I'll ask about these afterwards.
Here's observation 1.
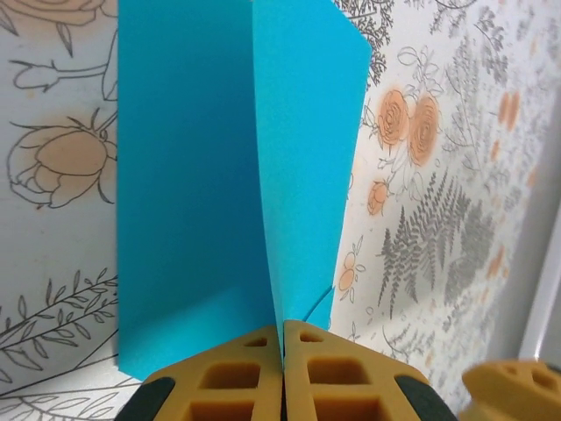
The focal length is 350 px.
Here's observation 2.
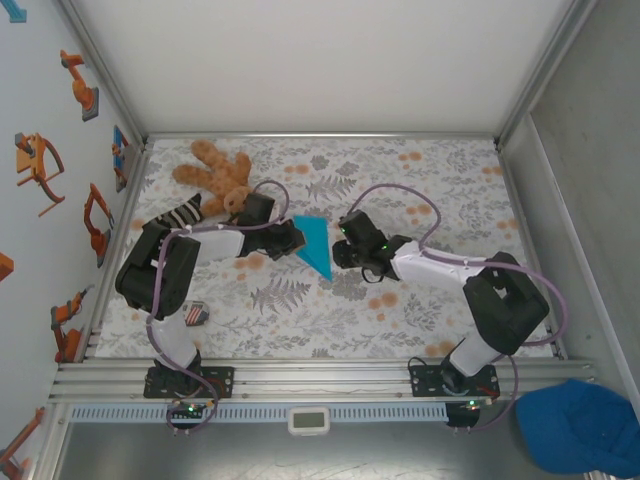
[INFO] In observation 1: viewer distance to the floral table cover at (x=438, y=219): 25.1 centimeters
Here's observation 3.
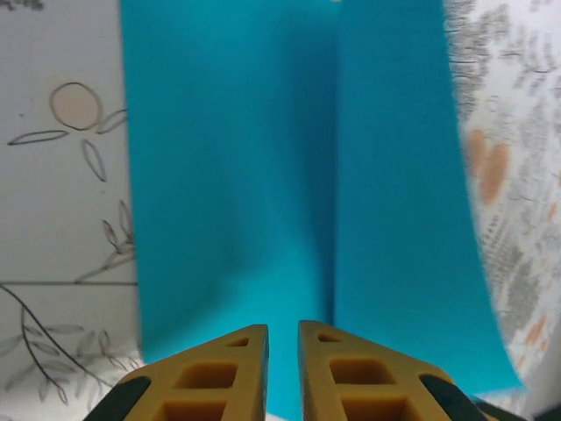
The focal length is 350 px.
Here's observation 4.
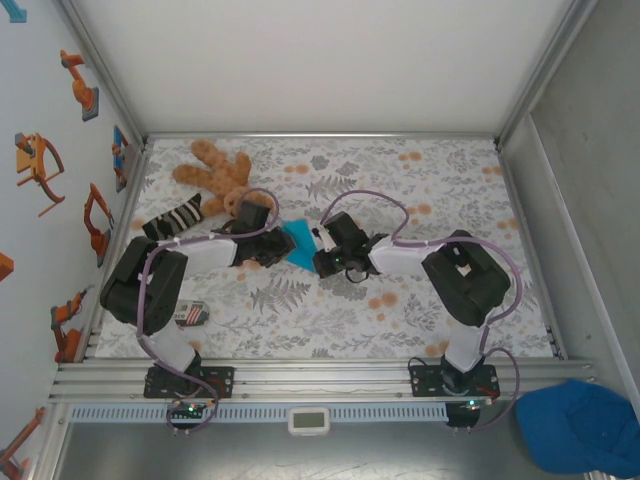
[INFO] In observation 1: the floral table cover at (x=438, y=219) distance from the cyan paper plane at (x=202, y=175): 21.1 centimeters
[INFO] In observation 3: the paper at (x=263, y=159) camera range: 10.1 centimeters
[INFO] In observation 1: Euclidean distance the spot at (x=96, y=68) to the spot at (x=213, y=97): 2.7 centimeters
